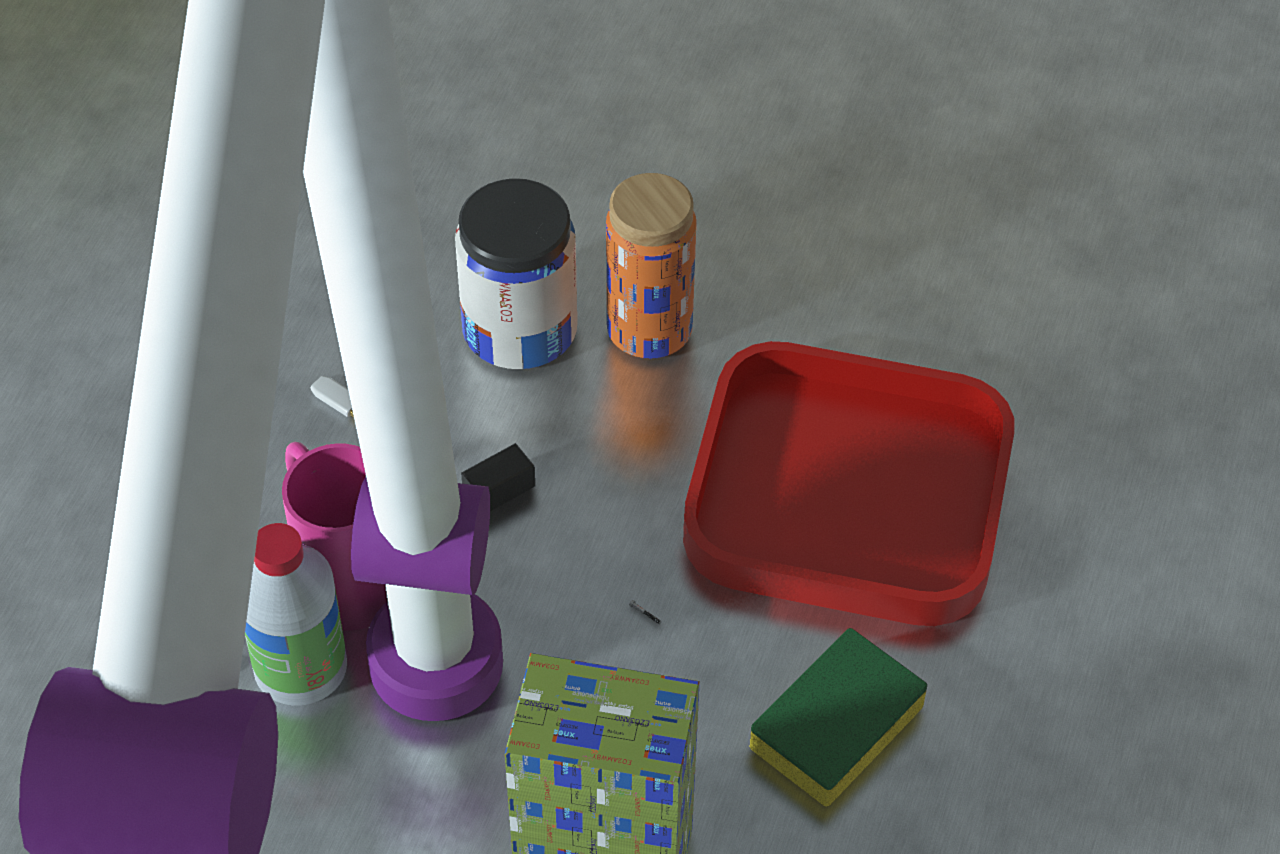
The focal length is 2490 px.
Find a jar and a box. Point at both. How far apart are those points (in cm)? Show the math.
Jar: pixel (517, 273), depth ≈ 165.8 cm
Box: pixel (601, 760), depth ≈ 135.5 cm
Difference in the image plane ≈ 29.0 cm
Depth difference = 165.8 − 135.5 = 30.3 cm
Total distance = √(difference in the image plane² + depth difference²) = √(29.0² + 30.3²) = 41.9 cm
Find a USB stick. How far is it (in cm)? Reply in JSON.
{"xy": [333, 395], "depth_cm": 171.6}
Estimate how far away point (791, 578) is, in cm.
160.7
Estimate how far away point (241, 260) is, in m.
0.872
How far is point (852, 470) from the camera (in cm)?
168.6
